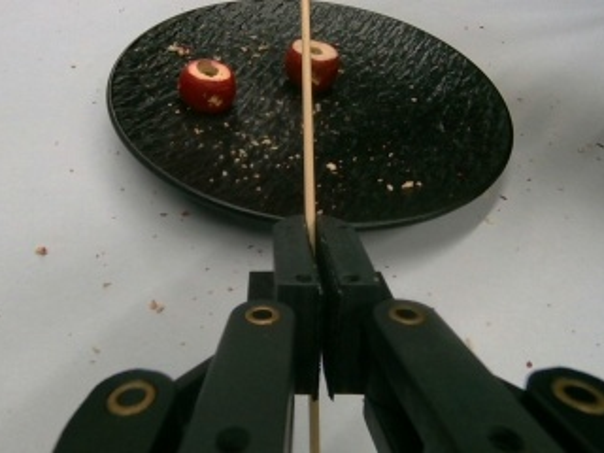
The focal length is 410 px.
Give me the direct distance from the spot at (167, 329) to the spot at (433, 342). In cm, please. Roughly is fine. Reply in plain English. Going straight from the spot at (167, 329) to the spot at (433, 342) covers 11 centimeters.
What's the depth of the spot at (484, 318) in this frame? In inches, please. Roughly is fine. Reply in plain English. The spot at (484, 318) lies at roughly 6 inches from the camera.
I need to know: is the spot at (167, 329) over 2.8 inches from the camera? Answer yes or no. Yes.
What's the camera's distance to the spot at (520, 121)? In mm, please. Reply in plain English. The z-distance from the camera to the spot at (520, 121) is 260 millimeters.
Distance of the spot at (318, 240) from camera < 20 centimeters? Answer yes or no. Yes.
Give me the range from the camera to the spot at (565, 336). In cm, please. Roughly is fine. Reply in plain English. The estimated depth of the spot at (565, 336) from the camera is 16 centimeters.
